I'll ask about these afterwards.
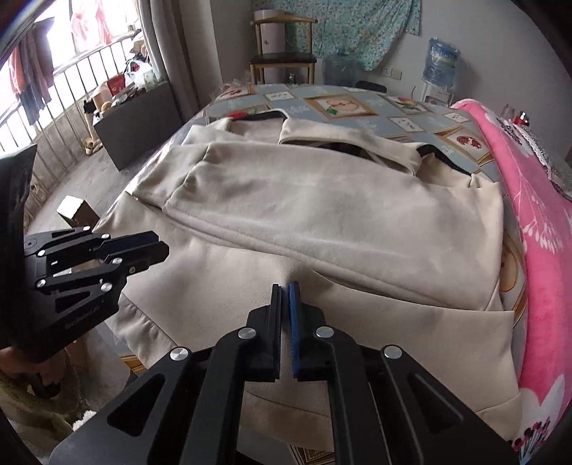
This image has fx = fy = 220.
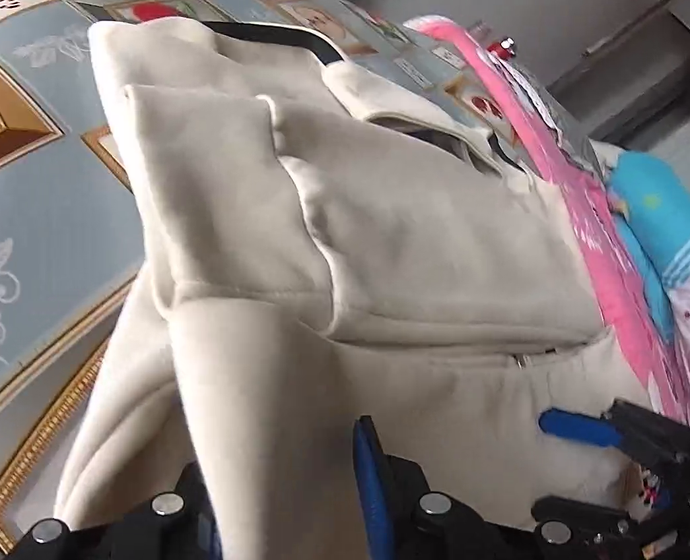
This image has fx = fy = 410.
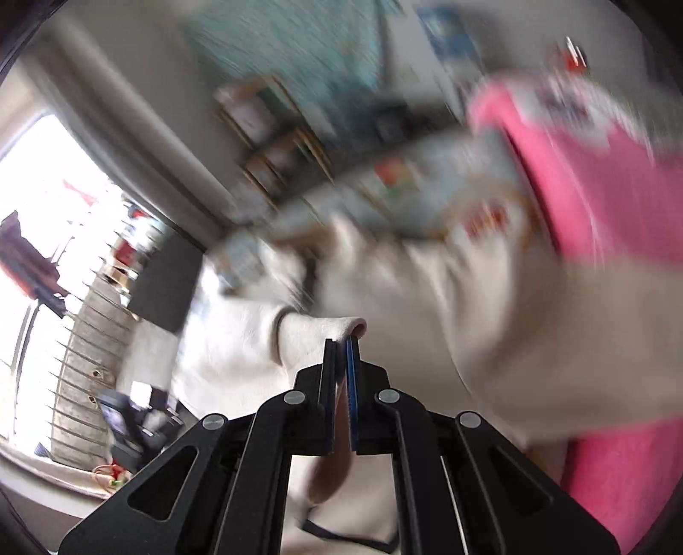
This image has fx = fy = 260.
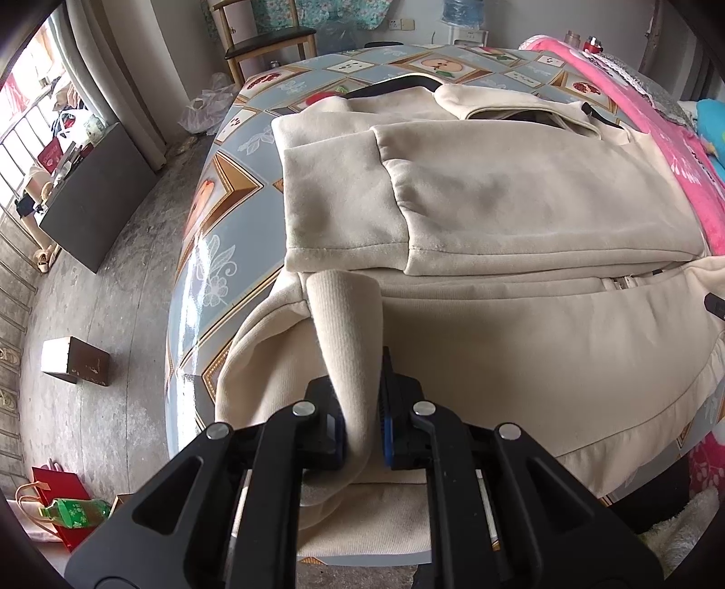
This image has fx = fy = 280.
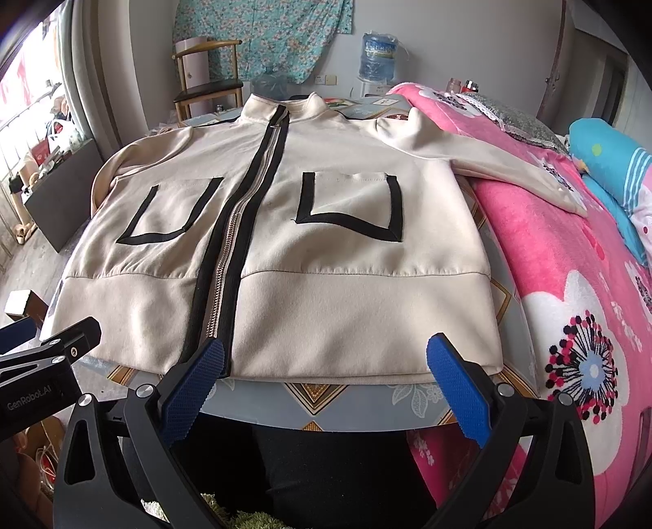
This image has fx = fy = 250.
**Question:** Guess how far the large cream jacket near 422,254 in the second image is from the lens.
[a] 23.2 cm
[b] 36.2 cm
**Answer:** [a]

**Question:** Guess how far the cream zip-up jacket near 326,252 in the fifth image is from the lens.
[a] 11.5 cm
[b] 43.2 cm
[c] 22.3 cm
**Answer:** [c]

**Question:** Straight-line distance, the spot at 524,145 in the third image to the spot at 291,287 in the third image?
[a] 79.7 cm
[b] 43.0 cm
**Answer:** [b]

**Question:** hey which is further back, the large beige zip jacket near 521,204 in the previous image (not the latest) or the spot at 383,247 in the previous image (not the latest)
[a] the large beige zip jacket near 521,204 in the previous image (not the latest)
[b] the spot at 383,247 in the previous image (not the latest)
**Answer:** [a]

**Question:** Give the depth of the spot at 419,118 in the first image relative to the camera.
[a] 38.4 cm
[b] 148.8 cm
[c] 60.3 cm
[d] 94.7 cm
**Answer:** [a]

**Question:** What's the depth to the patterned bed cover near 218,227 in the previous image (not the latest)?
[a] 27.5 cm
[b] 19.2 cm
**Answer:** [b]

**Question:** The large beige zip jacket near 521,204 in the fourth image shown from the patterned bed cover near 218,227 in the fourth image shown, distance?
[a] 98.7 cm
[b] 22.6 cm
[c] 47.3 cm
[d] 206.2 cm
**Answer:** [b]

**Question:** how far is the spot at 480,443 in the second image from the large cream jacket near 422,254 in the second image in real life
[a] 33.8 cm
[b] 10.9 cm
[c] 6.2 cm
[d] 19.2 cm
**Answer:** [b]

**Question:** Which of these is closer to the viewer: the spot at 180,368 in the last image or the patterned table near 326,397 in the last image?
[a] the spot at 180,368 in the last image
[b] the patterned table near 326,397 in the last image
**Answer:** [a]

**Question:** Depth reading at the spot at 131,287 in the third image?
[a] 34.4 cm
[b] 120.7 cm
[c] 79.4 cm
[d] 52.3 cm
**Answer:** [b]

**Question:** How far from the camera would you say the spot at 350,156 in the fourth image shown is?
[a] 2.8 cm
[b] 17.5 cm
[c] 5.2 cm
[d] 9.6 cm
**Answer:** [b]

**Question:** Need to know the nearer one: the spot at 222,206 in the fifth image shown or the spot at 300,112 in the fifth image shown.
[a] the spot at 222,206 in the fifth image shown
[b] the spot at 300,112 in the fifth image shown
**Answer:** [a]

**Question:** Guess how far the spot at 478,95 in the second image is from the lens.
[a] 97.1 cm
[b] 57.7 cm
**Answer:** [b]

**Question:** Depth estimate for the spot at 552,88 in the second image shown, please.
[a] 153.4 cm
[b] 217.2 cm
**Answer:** [b]

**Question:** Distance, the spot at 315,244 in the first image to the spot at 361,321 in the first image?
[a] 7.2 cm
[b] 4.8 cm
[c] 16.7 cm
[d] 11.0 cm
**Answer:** [a]

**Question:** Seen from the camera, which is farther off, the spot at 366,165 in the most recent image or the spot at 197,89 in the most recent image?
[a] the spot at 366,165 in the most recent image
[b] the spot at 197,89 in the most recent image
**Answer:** [b]

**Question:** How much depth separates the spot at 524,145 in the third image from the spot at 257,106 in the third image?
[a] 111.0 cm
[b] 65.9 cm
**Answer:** [a]

